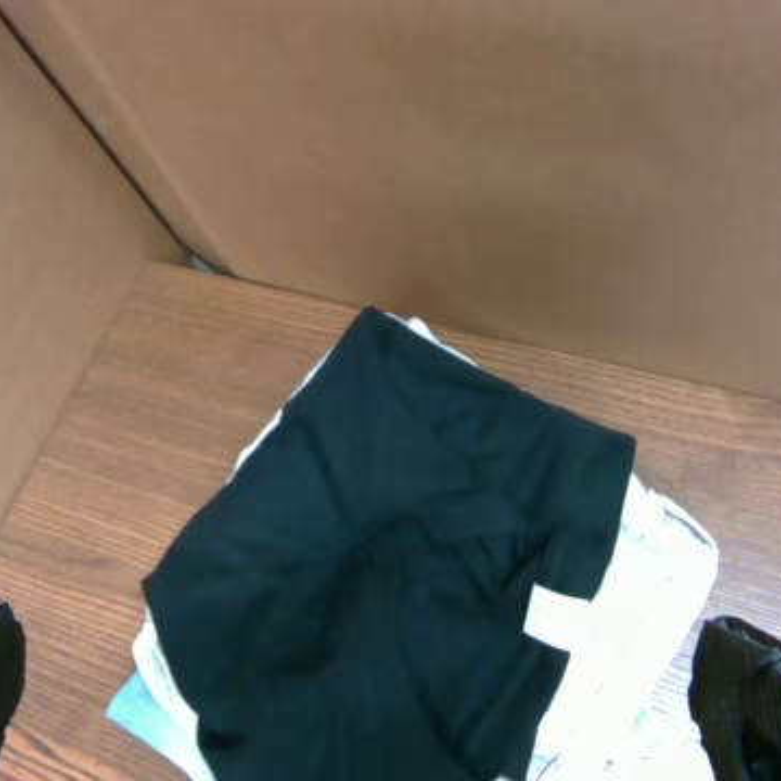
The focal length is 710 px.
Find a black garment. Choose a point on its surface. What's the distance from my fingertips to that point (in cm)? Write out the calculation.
Where the fingertips would meet: pixel (355, 641), depth ≈ 9.5 cm
Black garment: pixel (426, 497), depth ≈ 39.1 cm
Ahead = object depth − fingertip depth = 39.1 − 9.5 = 29.6 cm
Right of the fingertips ≈ 3.6 cm
Down from the fingertips ≈ 2.5 cm
Total distance = √(ahead² + right² + down²) = √(29.6² + 3.6² + 2.5²) = 29.9 cm
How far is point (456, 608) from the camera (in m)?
0.38
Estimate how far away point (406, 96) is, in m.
0.34
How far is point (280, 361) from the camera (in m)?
0.57
